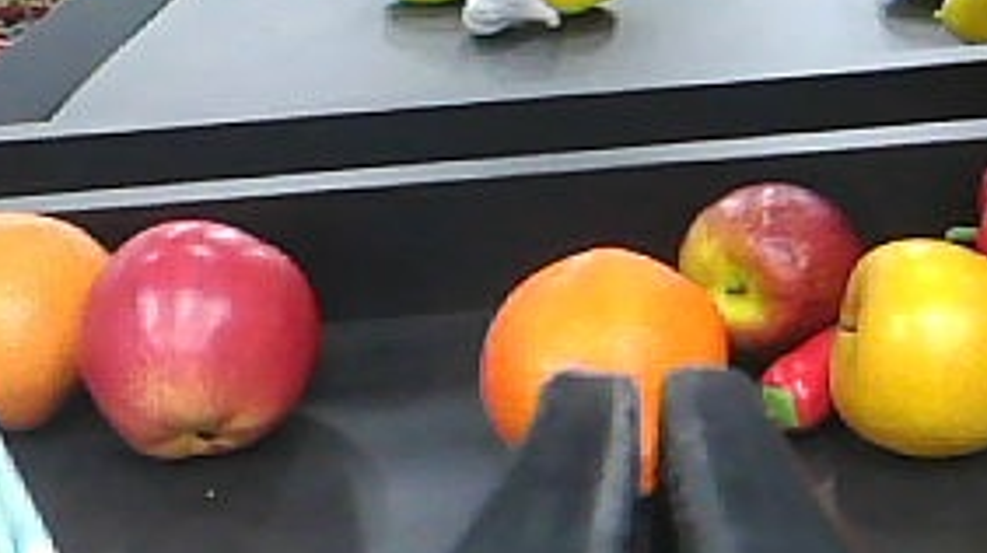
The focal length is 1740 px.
[request] gripper aperture needed for the red apple at 204,320?
[reply] The estimated width of the red apple at 204,320 is 3.7in.
[request] how far away is the red apple at 204,320 from the camera in this shot
[reply] Seen from the camera, the red apple at 204,320 lies at a depth of 27.5in.
